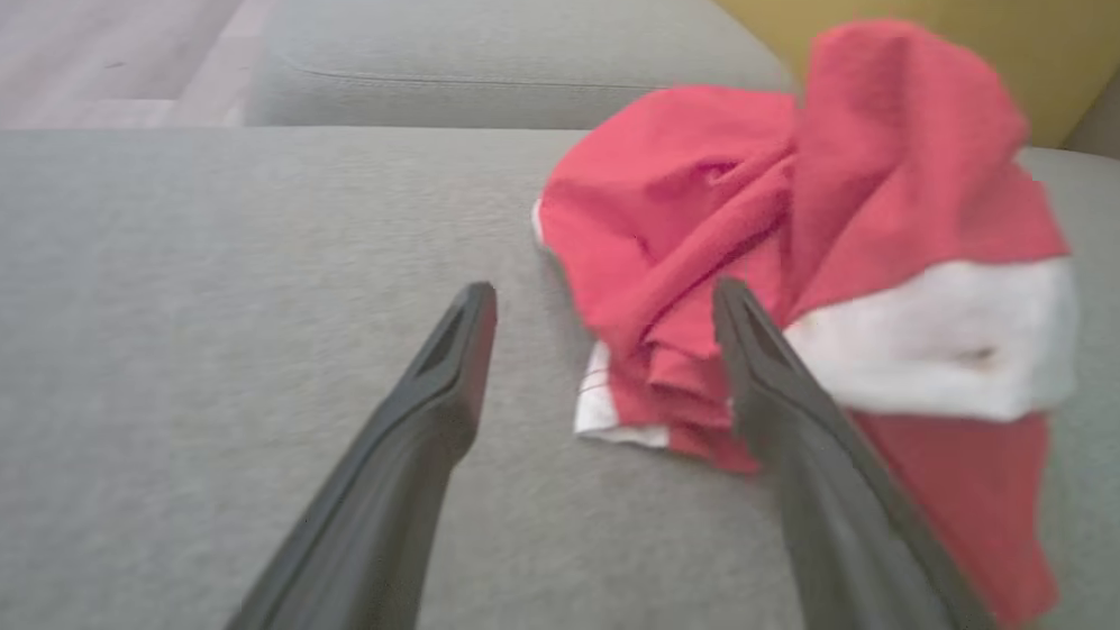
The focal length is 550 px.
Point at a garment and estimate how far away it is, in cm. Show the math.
Pixel: (853, 195)
Endpoints: (580, 399), (1073, 293)
Size in pixels = sqrt((1073 - 580)**2 + (399 - 293)**2) = 504 px
Real size ~ 12.8 cm
Distance from the camera = focal length * real size / size in pixels = 550 * 12.8 / 504 = 14.0 cm
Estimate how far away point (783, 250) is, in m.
0.165
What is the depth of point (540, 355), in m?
0.189
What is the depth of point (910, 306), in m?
0.113
